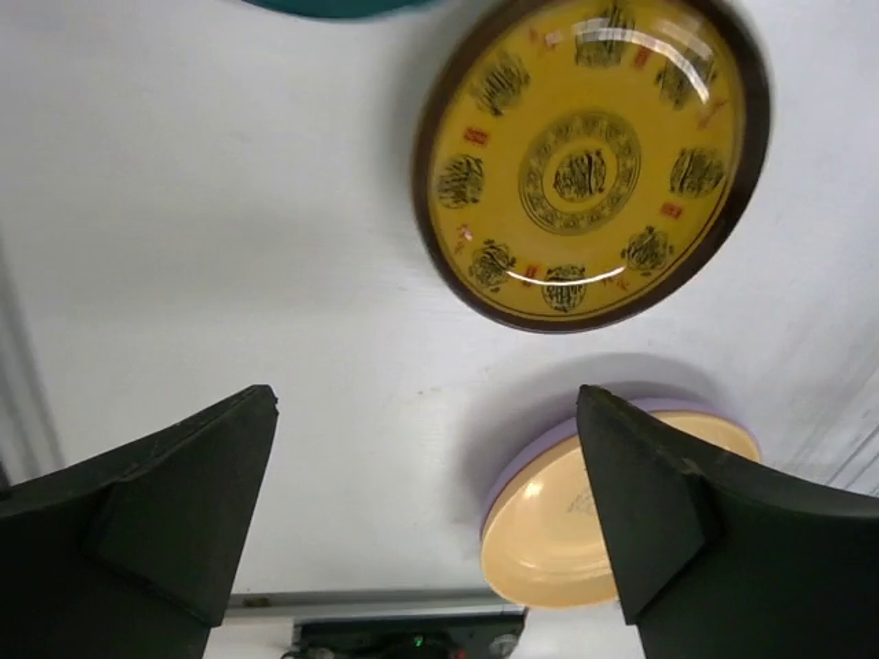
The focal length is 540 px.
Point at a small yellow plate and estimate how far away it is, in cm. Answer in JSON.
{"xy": [591, 150], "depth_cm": 23.4}
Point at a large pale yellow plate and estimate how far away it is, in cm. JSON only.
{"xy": [544, 555], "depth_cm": 40.3}
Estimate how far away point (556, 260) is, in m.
0.261
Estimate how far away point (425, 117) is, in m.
0.207
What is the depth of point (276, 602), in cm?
42.2
